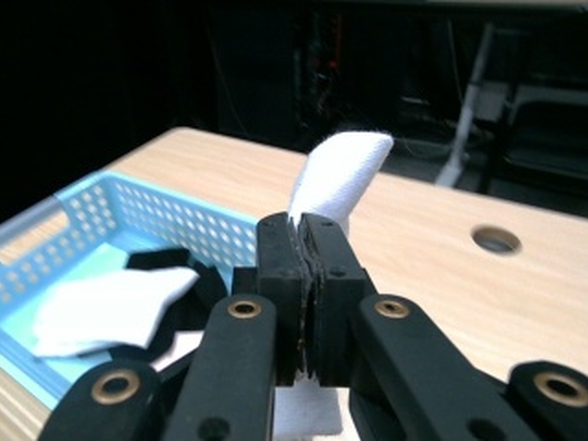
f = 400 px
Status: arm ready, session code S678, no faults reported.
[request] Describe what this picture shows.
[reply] A black gripper holds a white fabric item over a light wooden table, beside a blue plastic basket with white and black fabric items in it.
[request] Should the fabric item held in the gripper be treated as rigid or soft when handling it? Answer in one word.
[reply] Soft
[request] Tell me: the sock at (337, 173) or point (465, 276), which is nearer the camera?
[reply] the sock at (337, 173)
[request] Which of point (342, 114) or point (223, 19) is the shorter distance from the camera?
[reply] point (223, 19)
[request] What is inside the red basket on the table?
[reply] The basket is blue, not red, and it holds white and black fabric items.
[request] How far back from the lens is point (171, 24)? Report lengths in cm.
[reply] 138cm
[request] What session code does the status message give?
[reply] The session code is S678.
